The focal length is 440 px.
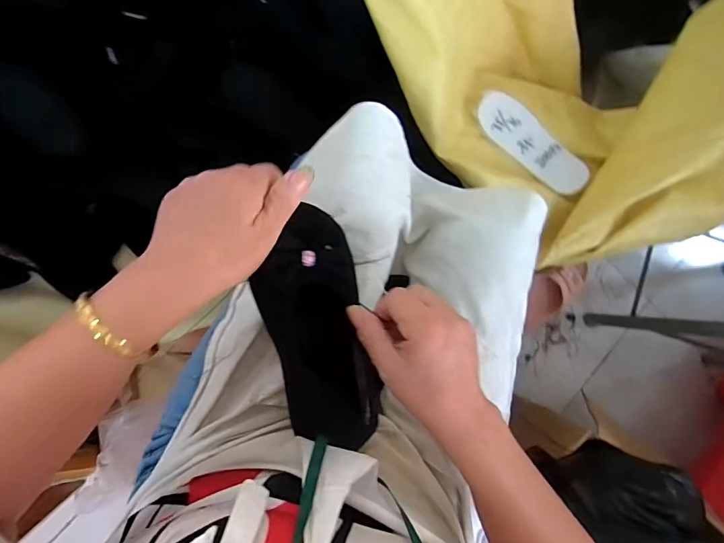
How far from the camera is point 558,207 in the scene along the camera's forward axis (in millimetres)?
647

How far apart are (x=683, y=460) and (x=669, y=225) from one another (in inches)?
29.14

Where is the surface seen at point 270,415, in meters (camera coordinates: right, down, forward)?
(-0.086, 0.136, 0.414)

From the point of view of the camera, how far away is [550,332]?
3.126 feet

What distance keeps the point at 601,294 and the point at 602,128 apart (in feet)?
1.399

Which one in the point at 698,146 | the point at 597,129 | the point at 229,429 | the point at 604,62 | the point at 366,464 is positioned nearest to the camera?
the point at 366,464

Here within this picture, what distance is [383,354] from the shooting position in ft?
1.133

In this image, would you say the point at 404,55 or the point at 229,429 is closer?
the point at 229,429

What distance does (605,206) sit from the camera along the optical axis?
60.0 centimetres

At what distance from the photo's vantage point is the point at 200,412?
42.1cm

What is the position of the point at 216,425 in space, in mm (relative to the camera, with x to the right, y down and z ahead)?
(-135, 143, 408)

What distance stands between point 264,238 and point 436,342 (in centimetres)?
14.4

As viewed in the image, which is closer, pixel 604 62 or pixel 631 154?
pixel 631 154

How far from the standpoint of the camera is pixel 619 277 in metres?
0.973

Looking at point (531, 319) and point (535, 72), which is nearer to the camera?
point (535, 72)

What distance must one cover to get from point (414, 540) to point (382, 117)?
35.7cm

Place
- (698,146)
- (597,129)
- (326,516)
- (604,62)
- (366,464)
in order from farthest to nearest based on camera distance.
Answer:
(604,62)
(597,129)
(698,146)
(366,464)
(326,516)

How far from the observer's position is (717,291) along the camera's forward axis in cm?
106.8

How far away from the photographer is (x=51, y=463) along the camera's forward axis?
28.3 centimetres

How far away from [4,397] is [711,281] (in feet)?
4.424

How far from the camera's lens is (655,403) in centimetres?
106.7

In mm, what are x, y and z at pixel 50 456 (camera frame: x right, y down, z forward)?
(-200, 119, 281)

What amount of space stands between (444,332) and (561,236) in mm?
386
